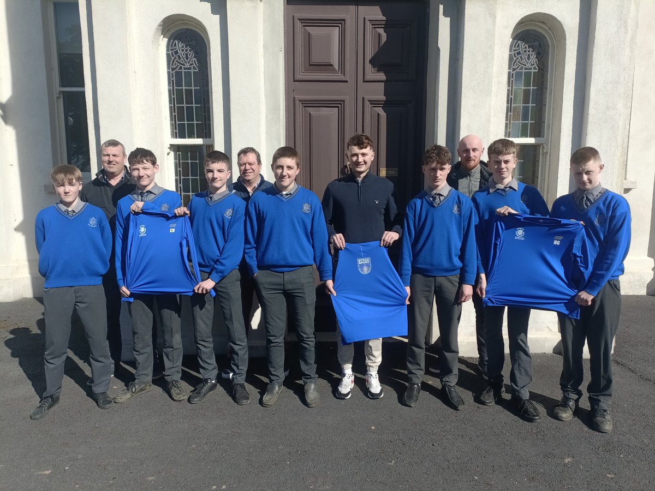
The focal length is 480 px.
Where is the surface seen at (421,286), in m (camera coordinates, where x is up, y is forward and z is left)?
(-0.34, 4.04, -0.79)

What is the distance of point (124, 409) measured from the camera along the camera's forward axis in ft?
13.1

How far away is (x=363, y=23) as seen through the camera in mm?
5363

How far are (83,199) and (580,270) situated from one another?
14.3 ft

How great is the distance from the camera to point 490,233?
3961 mm

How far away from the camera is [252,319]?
17.1 feet

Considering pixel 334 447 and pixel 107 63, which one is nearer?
pixel 334 447

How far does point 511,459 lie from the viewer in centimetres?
332

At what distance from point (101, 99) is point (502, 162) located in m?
3.99

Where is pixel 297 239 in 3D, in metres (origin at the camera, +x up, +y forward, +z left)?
(0.05, 3.98, 0.25)

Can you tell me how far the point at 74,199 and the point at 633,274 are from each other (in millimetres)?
7641

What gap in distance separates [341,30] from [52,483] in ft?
16.1

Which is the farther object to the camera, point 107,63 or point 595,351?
point 107,63

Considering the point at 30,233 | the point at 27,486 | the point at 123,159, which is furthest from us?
the point at 30,233

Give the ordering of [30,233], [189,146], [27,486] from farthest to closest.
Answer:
[30,233]
[189,146]
[27,486]

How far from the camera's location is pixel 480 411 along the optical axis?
3.95m

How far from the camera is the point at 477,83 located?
4.90 metres

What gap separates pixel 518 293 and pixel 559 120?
235 centimetres

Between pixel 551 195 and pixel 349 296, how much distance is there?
2.76 metres

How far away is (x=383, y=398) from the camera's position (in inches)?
165

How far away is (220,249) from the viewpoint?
4.07 meters

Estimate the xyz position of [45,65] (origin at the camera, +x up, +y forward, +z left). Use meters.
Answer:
(2.56, 6.88, 4.02)

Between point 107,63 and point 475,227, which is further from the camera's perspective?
point 107,63
